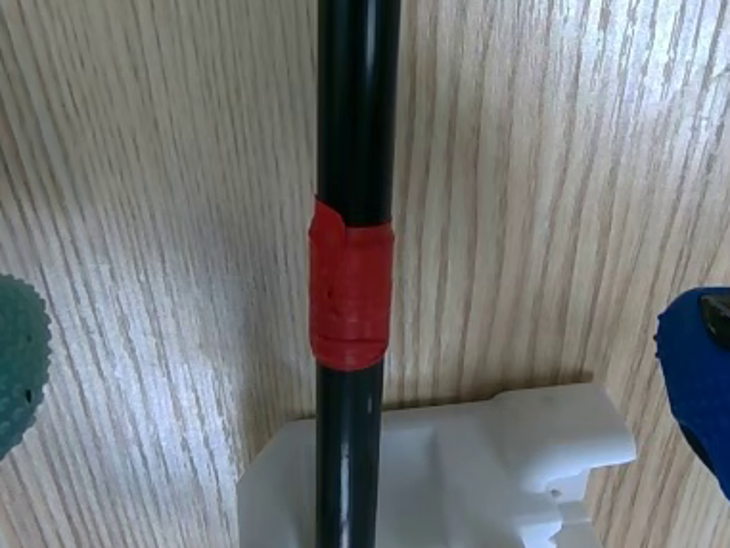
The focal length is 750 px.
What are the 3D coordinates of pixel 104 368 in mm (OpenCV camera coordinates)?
(-51, 19, 152)

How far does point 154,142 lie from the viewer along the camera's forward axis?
0.129 meters

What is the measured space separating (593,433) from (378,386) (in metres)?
0.055

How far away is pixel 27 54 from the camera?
0.119m

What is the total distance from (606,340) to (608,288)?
0.015 metres

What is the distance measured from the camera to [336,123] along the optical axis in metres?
0.103

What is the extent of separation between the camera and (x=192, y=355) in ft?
0.503

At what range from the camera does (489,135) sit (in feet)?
0.447

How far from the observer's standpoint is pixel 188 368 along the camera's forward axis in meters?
0.155

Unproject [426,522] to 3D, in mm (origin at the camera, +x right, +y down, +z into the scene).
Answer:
(13, 53, 158)

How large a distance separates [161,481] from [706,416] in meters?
0.122

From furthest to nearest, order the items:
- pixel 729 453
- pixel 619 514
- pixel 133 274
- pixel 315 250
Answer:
pixel 619 514 > pixel 133 274 > pixel 315 250 > pixel 729 453

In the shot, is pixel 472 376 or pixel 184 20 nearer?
pixel 184 20

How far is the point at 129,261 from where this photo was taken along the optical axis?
14.0cm

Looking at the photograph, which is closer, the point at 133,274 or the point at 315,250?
the point at 315,250

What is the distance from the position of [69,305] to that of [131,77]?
0.046 meters

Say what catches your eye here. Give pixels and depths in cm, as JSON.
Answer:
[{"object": "black rod", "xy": [353, 121], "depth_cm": 10.2}, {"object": "small white stand", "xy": [458, 495], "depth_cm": 15.3}]

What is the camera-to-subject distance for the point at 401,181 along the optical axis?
0.456 feet
